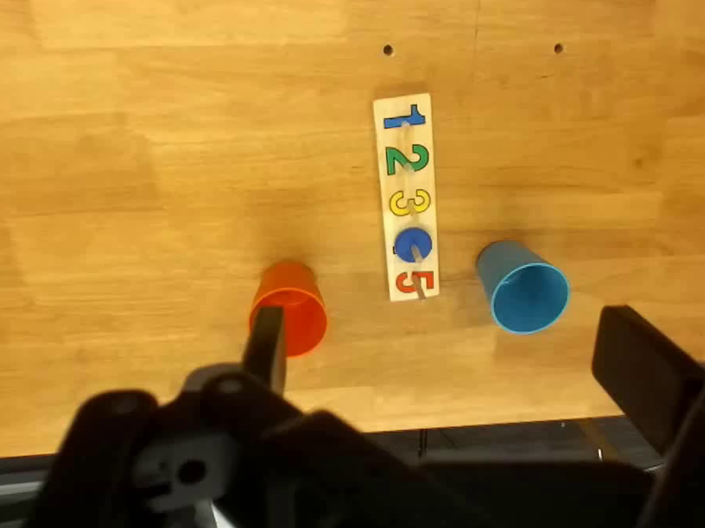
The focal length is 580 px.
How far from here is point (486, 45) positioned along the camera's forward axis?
53.7 cm

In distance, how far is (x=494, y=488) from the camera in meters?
0.09

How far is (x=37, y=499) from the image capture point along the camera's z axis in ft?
0.27

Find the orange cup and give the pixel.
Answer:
(290,312)

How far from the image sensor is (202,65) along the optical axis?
523 mm

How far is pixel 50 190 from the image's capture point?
22.00 inches

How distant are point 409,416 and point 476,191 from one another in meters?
0.29

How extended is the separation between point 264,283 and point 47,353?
265 millimetres

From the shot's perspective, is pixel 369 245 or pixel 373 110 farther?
pixel 369 245

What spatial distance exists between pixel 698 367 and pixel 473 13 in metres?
0.47

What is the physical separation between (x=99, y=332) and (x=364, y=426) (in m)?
0.33

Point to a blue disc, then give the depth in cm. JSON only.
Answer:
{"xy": [413, 245], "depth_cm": 60.5}

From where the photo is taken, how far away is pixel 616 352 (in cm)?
15.2

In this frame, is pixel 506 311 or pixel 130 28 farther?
pixel 506 311

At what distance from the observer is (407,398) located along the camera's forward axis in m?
0.70

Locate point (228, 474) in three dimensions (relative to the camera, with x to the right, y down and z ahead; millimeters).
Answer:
(-24, 42, 114)

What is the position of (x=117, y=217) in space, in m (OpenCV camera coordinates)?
(-0.235, -0.047, 0.575)

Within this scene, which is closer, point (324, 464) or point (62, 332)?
point (324, 464)

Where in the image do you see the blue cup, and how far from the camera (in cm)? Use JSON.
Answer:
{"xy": [529, 296], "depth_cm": 61.3}

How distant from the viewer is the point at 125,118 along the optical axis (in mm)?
537
